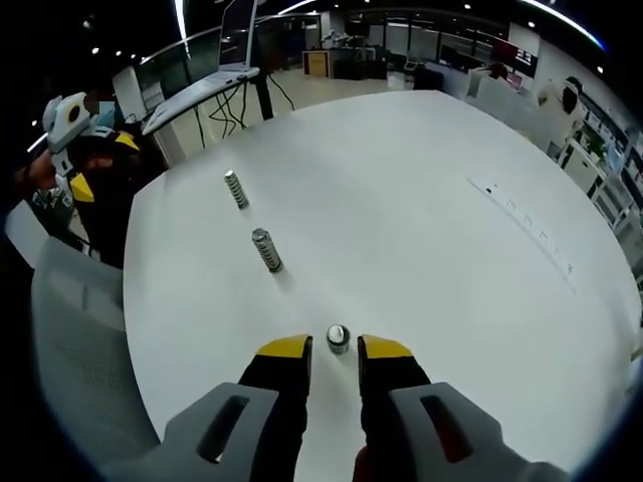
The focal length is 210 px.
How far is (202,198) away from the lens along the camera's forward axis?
0.978ft

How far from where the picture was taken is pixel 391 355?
83mm

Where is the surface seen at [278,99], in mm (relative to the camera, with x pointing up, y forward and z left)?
(2411, 2845, 837)

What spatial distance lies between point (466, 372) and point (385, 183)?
25.8cm

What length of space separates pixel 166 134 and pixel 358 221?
2.412 meters

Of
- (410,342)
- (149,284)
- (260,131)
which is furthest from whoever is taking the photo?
(260,131)

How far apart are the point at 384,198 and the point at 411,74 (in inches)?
204.50

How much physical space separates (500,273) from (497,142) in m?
0.470

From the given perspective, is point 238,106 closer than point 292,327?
No

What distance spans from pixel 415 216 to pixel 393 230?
0.132ft

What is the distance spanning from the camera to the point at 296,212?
0.263 meters

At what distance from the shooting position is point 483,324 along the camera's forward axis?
0.166 meters

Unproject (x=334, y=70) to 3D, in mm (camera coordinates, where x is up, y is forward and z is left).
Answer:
(3834, 3496, -99)

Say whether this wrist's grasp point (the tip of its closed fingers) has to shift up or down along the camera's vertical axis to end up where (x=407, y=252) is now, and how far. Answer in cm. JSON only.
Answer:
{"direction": "up", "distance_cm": 5.4}

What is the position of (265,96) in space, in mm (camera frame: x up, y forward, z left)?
(455, 512, 195)

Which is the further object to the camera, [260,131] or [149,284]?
[260,131]

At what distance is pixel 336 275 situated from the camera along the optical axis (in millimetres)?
210

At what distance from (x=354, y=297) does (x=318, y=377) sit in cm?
8.1

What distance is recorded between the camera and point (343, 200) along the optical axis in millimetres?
271

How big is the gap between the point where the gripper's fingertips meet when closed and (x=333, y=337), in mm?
6

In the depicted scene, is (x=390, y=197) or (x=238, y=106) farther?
(x=238, y=106)

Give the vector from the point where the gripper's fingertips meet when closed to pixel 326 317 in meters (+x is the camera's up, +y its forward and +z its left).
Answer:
(-0.004, 0.061, 0.007)

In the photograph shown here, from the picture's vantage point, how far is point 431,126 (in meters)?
0.419

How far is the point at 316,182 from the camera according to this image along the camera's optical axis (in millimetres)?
296

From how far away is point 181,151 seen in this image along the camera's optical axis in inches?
73.18

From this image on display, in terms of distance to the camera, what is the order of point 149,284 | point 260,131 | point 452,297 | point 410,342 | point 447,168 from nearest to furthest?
point 410,342 → point 452,297 → point 149,284 → point 447,168 → point 260,131

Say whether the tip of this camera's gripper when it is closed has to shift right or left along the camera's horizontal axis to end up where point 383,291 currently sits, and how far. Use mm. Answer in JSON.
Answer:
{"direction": "right", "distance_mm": 48}
